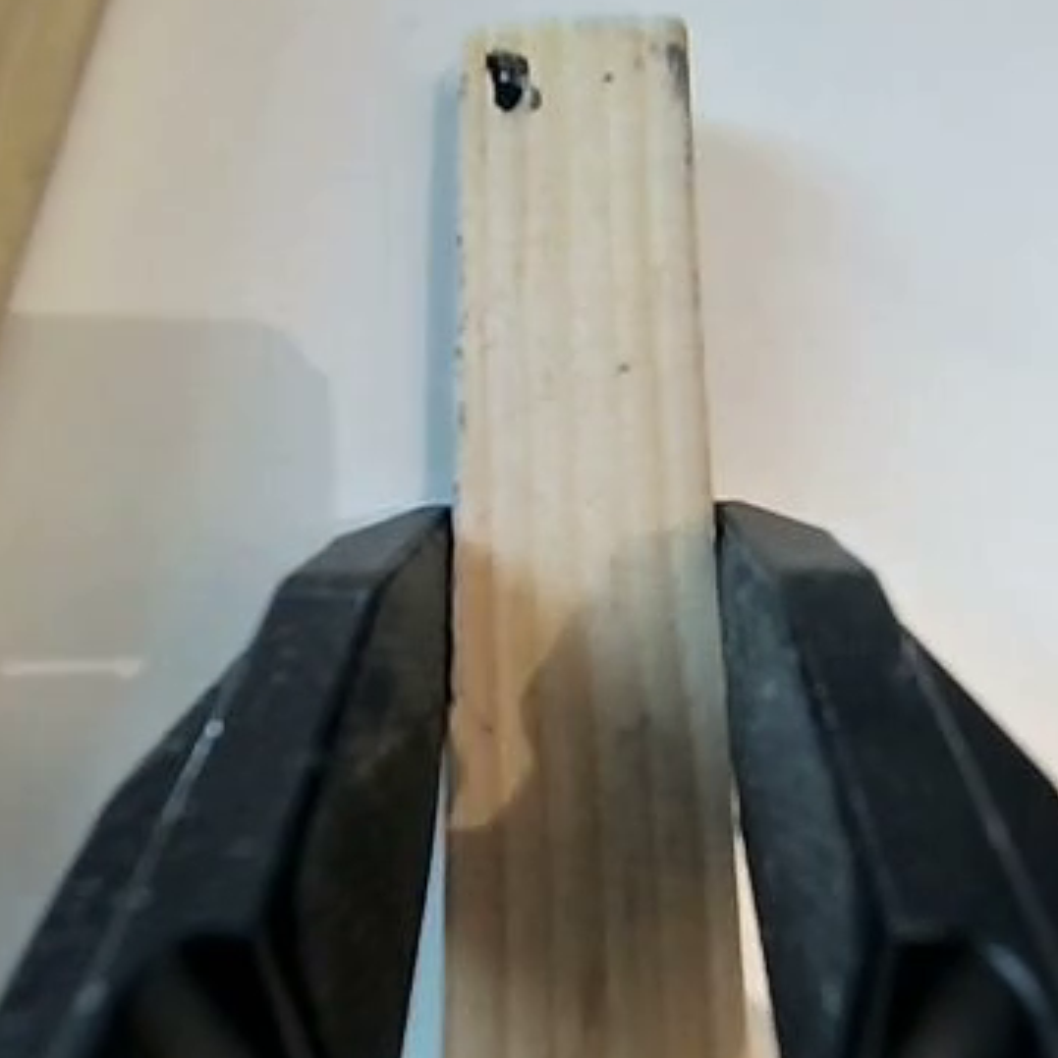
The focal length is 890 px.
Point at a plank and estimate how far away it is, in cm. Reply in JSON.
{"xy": [596, 997], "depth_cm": 8.3}
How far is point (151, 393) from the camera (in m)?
0.111
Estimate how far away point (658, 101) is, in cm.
10.4
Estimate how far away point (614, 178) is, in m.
0.102
